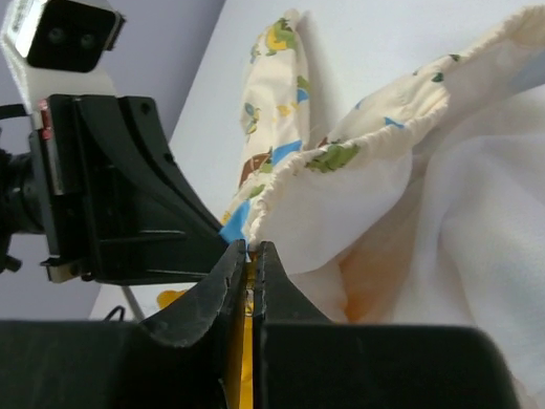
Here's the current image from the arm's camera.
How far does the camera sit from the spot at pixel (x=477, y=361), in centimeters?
~3 centimetres.
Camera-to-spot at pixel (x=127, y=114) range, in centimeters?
~22 centimetres.
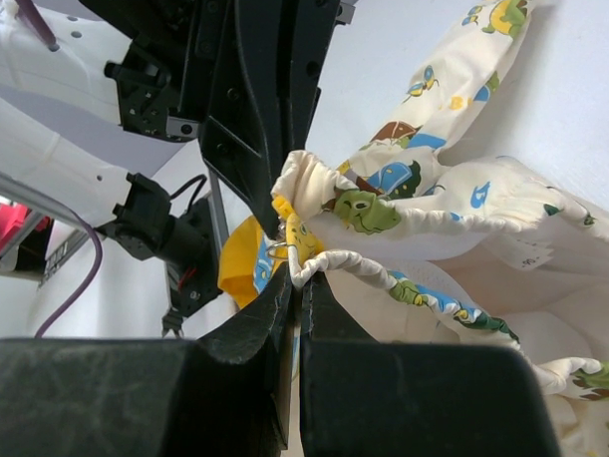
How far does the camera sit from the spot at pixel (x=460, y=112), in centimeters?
~34 centimetres.
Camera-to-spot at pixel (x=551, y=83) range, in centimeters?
~35 centimetres.
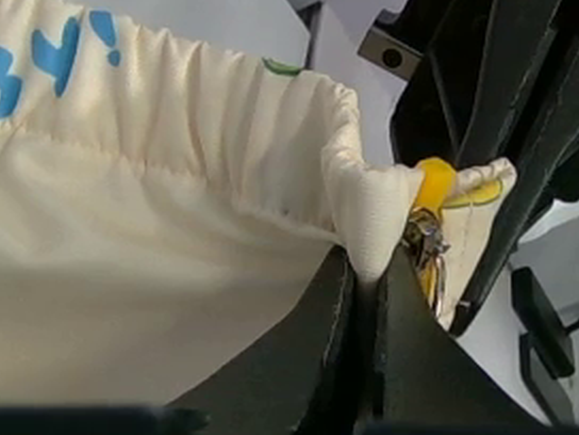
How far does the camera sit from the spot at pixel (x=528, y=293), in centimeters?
~99 centimetres.
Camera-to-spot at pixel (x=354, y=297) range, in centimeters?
~12 centimetres.
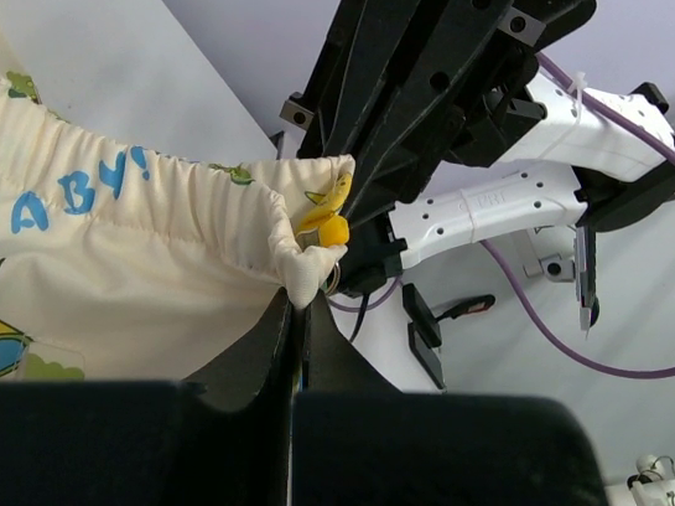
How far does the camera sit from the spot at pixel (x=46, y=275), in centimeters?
~17 centimetres.
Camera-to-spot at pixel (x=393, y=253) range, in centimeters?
~50 centimetres.
